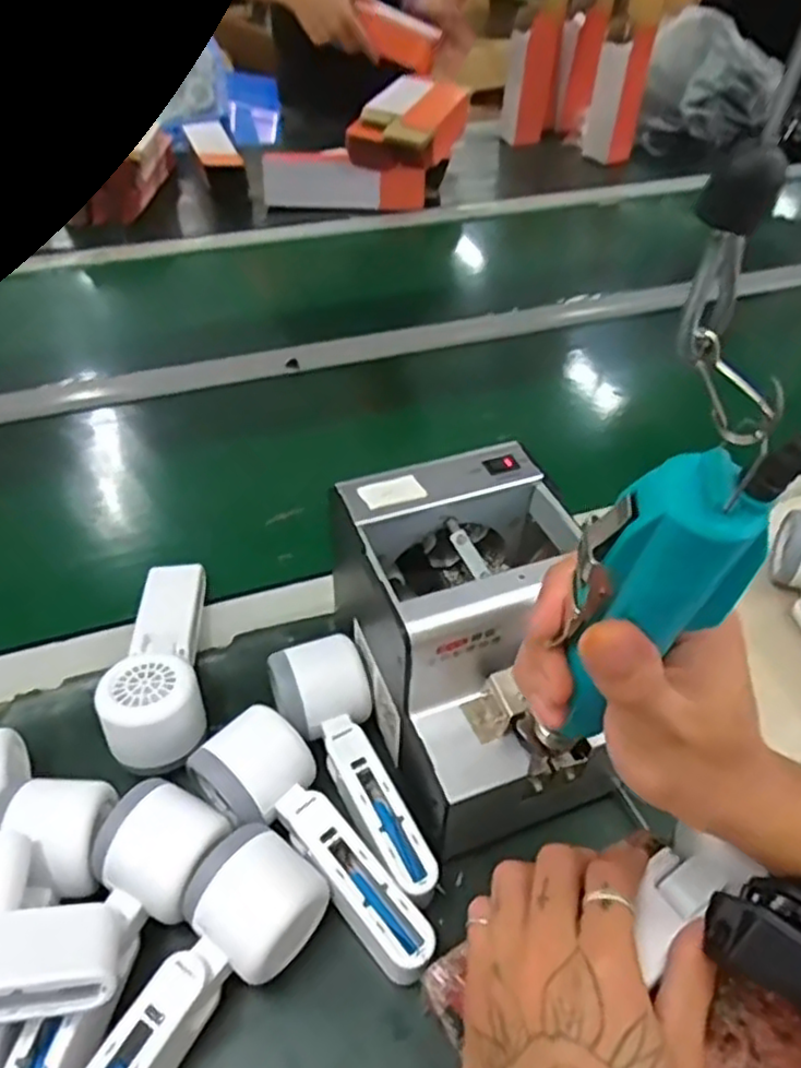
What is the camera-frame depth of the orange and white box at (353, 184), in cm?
109.0
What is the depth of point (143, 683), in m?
0.461
